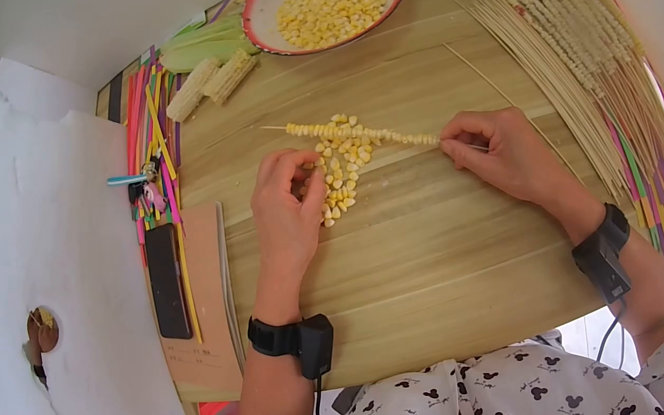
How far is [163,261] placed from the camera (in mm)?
413

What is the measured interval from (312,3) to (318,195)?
26.4cm

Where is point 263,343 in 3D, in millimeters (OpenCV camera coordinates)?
(-75, 139, 312)

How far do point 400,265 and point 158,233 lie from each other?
0.338 m

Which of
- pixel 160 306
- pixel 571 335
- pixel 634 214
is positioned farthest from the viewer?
pixel 571 335

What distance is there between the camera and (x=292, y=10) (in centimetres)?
38.9

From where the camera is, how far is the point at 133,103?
460 mm

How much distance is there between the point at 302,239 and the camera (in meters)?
0.315

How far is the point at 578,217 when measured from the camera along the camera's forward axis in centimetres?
23.3

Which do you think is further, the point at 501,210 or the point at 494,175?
the point at 501,210

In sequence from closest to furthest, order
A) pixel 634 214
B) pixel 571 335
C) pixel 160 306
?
pixel 634 214, pixel 160 306, pixel 571 335

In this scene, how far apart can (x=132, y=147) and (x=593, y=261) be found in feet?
1.984

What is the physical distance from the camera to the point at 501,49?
0.318m

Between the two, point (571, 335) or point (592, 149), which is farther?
point (571, 335)

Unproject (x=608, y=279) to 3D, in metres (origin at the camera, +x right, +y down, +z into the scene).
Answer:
(0.234, 0.058, 0.196)

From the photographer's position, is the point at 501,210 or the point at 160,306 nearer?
the point at 501,210

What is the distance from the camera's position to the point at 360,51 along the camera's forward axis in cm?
36.9

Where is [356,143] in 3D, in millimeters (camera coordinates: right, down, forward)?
(26, -71, 356)

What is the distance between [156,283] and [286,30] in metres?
0.396

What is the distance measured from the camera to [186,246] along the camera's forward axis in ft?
1.338

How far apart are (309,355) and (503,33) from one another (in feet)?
1.423

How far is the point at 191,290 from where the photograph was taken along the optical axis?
0.396 m

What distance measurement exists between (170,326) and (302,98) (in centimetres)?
36.0
